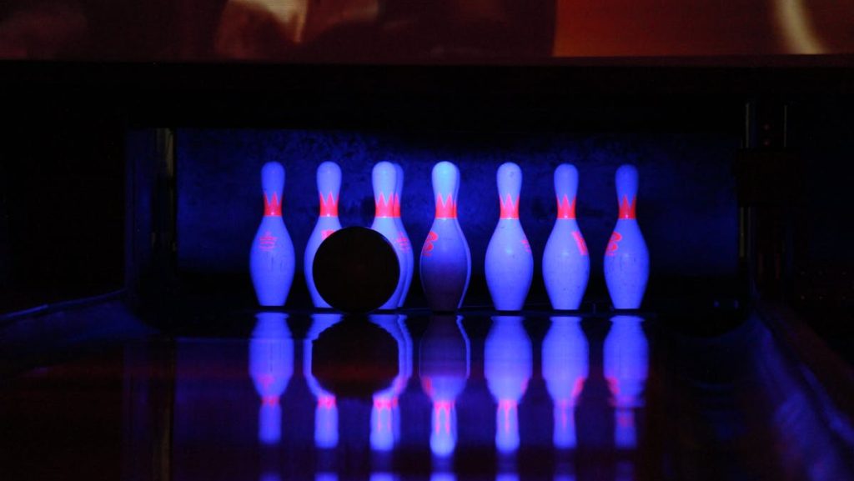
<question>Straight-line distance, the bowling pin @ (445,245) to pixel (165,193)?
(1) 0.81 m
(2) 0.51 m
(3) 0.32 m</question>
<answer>1</answer>
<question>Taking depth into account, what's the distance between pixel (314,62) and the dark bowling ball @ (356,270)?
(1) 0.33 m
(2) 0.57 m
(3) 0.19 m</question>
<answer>2</answer>
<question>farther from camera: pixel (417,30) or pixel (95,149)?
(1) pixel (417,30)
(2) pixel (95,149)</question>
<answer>2</answer>
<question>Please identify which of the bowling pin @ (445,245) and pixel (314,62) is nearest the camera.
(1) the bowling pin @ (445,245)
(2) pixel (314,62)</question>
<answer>2</answer>
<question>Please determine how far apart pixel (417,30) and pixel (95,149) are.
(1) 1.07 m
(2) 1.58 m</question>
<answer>1</answer>
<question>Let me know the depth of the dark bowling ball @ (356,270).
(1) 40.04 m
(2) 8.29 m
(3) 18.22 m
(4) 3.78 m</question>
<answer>4</answer>
